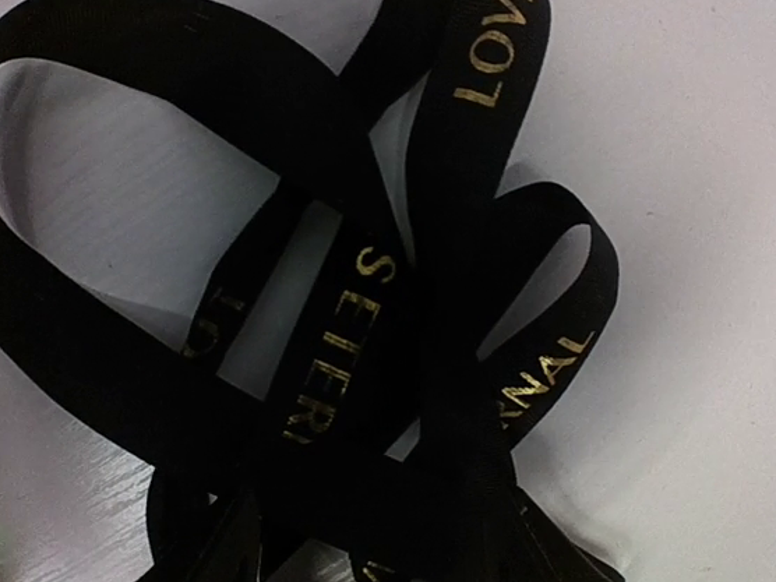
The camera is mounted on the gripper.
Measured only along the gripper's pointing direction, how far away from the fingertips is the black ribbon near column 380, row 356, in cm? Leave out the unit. 2.1
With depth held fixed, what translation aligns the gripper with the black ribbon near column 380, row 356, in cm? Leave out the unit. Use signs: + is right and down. 0.0, -2.6
